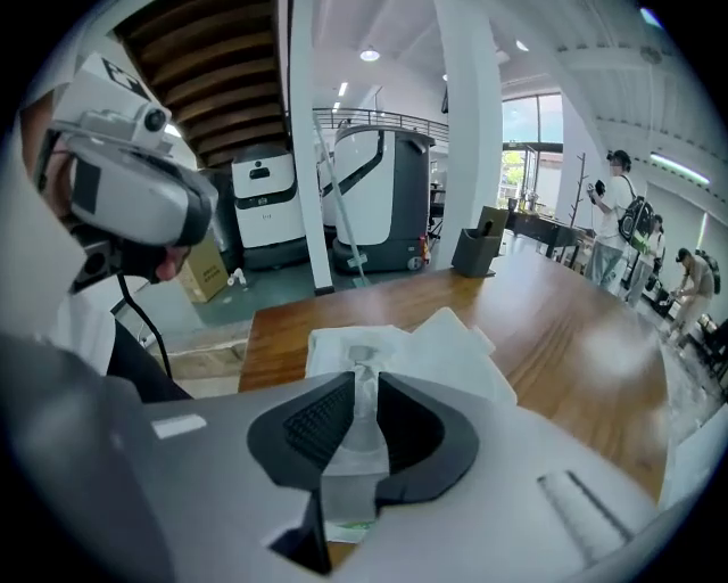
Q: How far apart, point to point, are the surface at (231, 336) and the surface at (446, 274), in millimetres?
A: 1103
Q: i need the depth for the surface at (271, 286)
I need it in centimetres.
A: 123.1
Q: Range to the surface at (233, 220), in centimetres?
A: 139.0
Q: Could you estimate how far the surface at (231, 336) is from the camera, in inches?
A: 32.4
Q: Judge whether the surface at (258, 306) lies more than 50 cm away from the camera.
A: yes
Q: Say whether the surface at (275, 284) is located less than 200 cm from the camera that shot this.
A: yes
